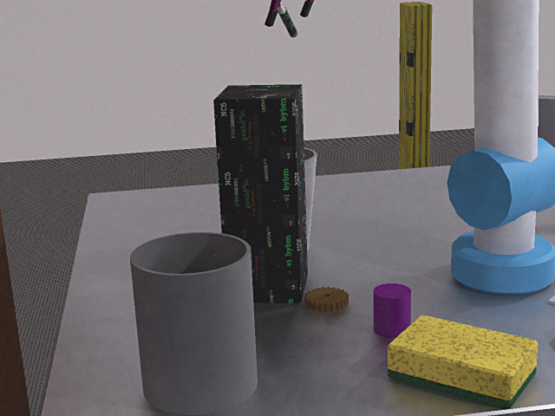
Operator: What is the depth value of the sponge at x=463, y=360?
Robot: 64.5 cm
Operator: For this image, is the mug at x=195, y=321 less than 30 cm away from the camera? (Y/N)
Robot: N
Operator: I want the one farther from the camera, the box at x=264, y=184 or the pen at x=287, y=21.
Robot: the pen
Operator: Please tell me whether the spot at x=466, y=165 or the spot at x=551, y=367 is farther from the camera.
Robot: the spot at x=466, y=165
